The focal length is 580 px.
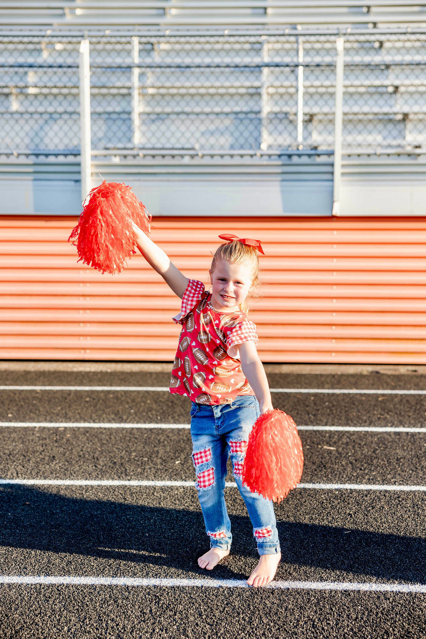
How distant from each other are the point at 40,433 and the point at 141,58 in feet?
22.1

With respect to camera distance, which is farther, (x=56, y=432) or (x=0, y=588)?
(x=56, y=432)

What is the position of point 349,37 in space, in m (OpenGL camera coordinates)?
(1.72, 3.56, -7.38)

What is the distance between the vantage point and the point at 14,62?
7691mm

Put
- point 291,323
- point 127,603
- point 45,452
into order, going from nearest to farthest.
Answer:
point 127,603, point 45,452, point 291,323

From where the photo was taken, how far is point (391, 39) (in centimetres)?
653

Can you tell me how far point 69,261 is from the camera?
6789mm

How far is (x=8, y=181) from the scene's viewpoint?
6.63 metres

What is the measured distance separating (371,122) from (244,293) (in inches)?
270

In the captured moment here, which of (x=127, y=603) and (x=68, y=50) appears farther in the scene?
(x=68, y=50)

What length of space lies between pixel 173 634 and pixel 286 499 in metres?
1.34

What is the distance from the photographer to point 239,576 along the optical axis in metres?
2.55

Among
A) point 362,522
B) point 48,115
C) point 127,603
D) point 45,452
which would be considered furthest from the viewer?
point 48,115

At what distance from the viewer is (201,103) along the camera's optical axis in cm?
869

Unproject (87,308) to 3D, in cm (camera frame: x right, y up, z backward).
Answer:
(-146, 12, -680)

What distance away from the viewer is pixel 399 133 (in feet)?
27.5

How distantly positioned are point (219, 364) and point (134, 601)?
1020 mm

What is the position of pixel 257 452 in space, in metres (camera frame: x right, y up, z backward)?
(0.17, -0.51, -2.25)

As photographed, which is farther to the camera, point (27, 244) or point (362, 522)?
point (27, 244)

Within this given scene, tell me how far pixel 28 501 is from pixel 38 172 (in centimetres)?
436

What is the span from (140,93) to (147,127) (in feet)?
1.55

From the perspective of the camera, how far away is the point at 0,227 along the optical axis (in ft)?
22.3

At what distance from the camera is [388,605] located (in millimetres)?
2342
